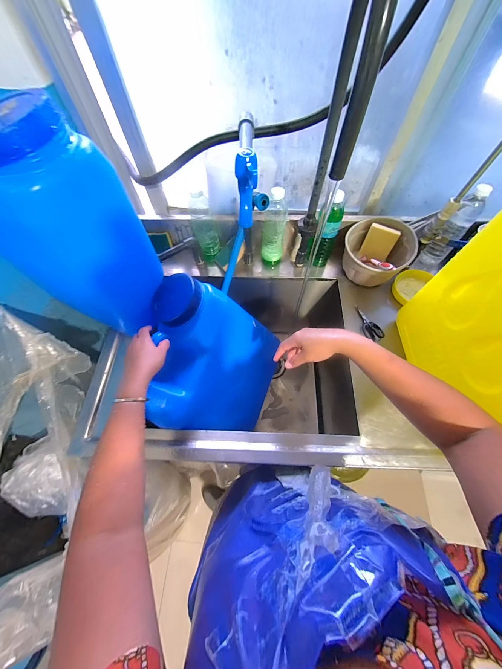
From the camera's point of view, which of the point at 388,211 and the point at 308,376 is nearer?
the point at 388,211

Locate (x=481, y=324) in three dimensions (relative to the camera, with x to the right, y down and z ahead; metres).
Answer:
(0.356, -0.015, 0.379)

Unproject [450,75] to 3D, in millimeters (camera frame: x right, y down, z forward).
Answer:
(406, -526, 498)

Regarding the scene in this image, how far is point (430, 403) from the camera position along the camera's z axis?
1.107ft

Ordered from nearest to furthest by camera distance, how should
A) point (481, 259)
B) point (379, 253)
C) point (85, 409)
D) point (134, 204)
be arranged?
point (481, 259) < point (85, 409) < point (379, 253) < point (134, 204)

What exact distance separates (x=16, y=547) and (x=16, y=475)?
235mm

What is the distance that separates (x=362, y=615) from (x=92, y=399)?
60.0cm

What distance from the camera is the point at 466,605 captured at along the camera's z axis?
0.172m

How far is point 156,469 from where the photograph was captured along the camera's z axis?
72.8 cm

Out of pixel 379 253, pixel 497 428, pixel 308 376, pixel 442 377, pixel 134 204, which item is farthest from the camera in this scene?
pixel 308 376

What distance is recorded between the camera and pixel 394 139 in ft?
1.933

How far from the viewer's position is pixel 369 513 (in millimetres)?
262

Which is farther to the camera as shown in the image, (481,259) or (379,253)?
(379,253)

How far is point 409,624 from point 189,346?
0.465 metres

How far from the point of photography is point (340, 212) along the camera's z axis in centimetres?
59.4

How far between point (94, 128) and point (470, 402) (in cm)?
92.3

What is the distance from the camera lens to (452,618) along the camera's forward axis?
17.3 centimetres

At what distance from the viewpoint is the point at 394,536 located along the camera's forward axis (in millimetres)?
228

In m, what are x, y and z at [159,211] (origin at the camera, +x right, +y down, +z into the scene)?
(-0.298, -0.401, 0.798)

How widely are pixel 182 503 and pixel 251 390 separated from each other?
0.548 meters

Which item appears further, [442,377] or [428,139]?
[428,139]

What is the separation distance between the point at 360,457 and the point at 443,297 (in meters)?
0.348

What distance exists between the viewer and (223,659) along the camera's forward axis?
6.84 inches
